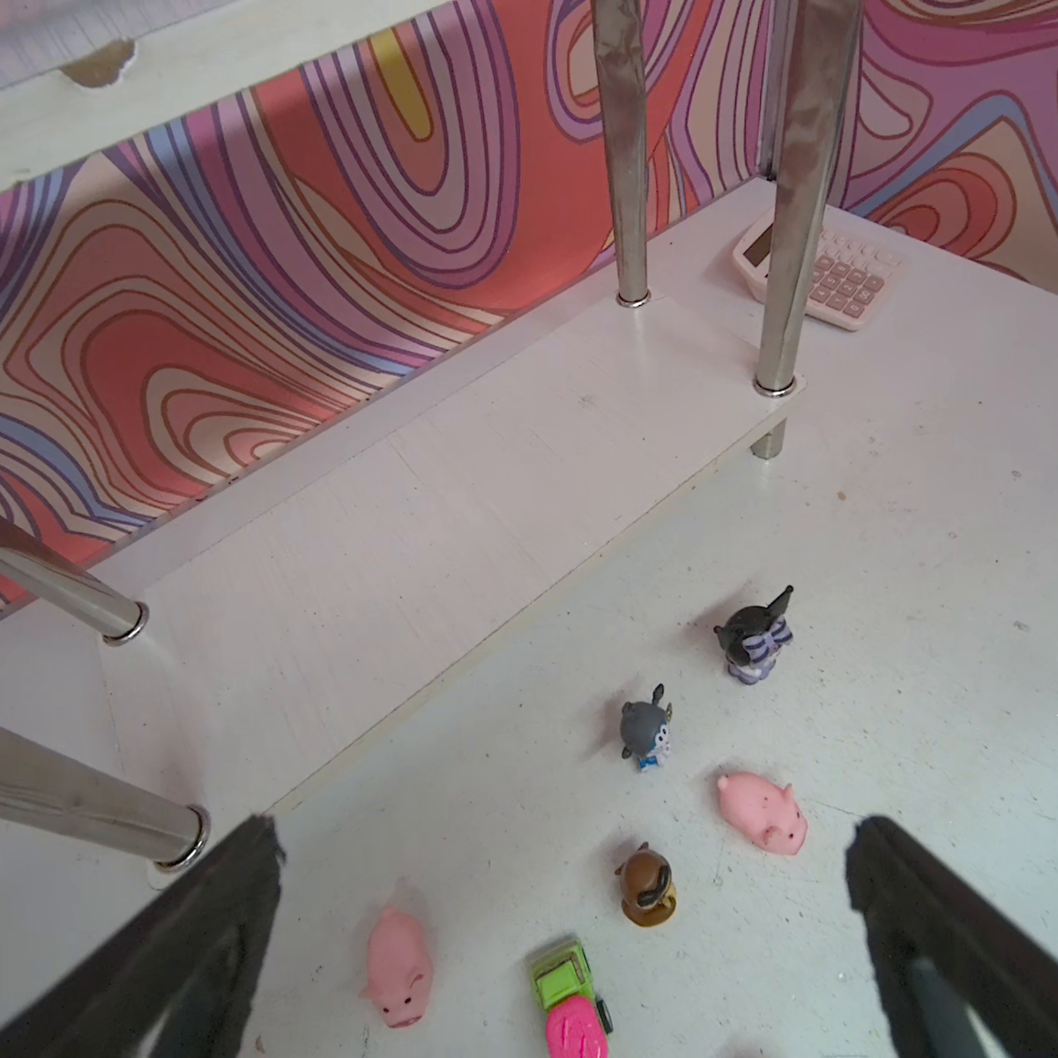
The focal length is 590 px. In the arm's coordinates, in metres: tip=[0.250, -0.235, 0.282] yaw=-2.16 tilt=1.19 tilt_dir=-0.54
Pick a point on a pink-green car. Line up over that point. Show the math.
Pink-green car: pixel (572, 997)
Spot straight below the gripper: (629, 999)
Error right in the image ≈ -0.025 m
Error up in the image ≈ -0.001 m
Image right, in the arm's axes = (cos(yaw), sin(yaw)) = (cos(-2.16), sin(-2.16)) = (-0.556, -0.831)
Image up, in the arm's axes = (-sin(yaw), cos(yaw)) = (0.831, -0.556)
Move = error right · image right + error up · image up = -0.025 · (-0.556, -0.831) + (-0.001) · (0.831, -0.556) = (0.013, 0.021) m
New position = tip + move = (0.250, -0.235) + (0.013, 0.021) = (0.263, -0.214) m
Distance to move = √(0.013² + 0.021²) = 0.025 m
Lined up to begin with (within 0.02 m)? 0.025 ≥ 0.02, so no
